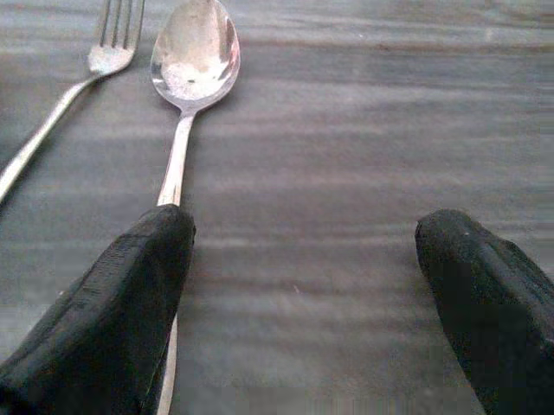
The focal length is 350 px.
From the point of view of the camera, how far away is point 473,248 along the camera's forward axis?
2.93 inches

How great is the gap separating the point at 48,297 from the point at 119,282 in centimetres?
4.8

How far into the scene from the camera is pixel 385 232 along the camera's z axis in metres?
0.111

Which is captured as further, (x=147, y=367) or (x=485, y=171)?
(x=485, y=171)

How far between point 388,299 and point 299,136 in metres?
0.069

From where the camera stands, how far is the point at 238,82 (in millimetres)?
154

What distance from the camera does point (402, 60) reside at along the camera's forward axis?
16.8 centimetres

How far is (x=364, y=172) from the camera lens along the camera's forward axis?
4.91 inches

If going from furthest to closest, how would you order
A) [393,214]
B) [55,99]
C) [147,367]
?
[55,99], [393,214], [147,367]

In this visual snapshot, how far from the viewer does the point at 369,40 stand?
0.180 m

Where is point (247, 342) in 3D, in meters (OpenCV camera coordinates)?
(-0.007, 0.037, 0.091)

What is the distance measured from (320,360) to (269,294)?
0.022m

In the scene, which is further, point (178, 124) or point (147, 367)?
point (178, 124)

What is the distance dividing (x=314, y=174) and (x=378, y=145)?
0.096ft

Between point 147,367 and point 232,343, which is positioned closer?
point 147,367

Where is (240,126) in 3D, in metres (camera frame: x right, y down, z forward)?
(-0.014, -0.030, 0.137)

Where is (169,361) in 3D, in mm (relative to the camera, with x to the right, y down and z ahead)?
(-27, 40, 87)

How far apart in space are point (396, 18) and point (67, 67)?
6.70 inches

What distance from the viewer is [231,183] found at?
0.120 m

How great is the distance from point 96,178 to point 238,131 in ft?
0.175

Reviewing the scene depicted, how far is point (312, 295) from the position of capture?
0.325ft

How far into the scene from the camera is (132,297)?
64mm

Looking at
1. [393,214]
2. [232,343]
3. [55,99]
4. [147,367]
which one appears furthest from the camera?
[55,99]
